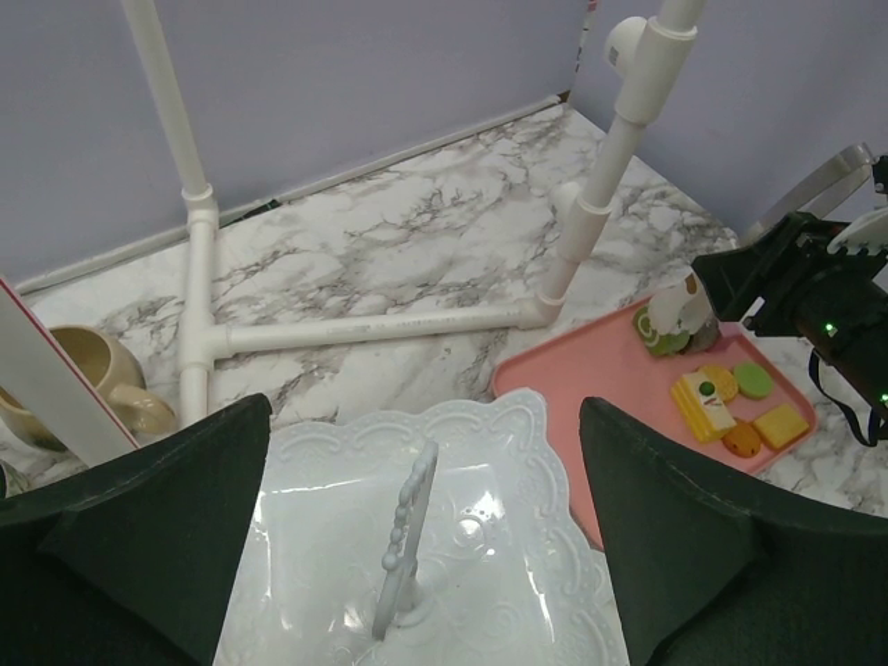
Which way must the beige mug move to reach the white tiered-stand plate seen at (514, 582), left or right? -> Right.
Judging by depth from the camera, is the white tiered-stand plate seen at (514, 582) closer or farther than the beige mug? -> Closer.
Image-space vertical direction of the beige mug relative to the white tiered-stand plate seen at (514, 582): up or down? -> Up.
